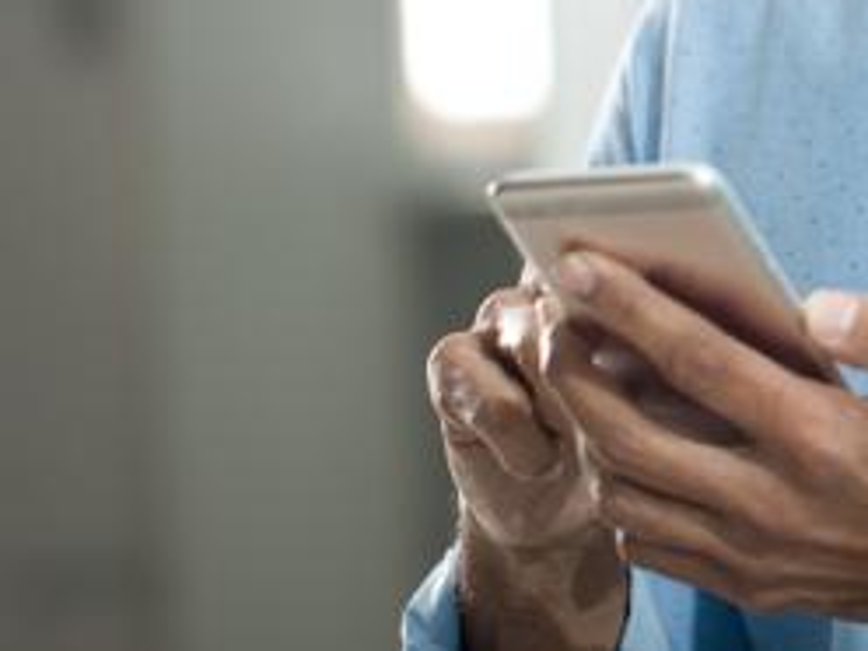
range the white smartphone at [663, 246] to the surface at [502, 421] (m)	0.18
the white smartphone distance from lens (m)	1.35
real distance the surface at [775, 421] to the surface at [495, 393] (m)	0.17
the surface at [502, 421]/the surface at [859, 15] farther from lens	surface at [859, 15]
the surface at [775, 421] depth estimate (m)	1.36
the surface at [495, 393] observed depth (m)	1.50
